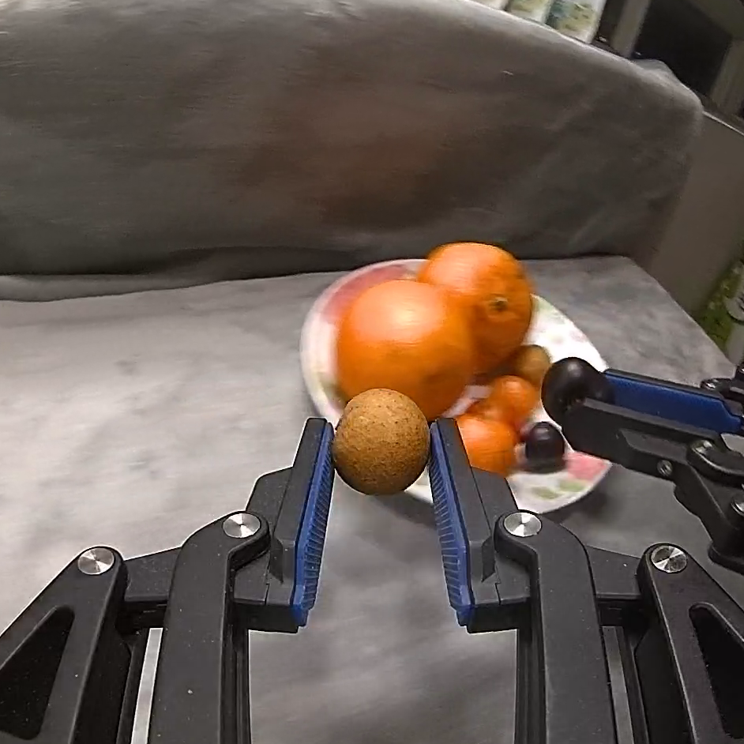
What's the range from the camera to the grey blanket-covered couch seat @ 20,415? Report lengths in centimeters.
18.6 centimeters
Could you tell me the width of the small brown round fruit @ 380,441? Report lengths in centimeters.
2.3 centimeters
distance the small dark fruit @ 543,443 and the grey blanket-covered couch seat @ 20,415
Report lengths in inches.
10.1 inches
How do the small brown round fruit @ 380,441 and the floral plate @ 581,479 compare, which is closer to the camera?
The small brown round fruit
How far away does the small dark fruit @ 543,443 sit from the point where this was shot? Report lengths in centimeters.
21.8 centimeters
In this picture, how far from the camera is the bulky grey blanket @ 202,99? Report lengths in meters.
0.215 meters
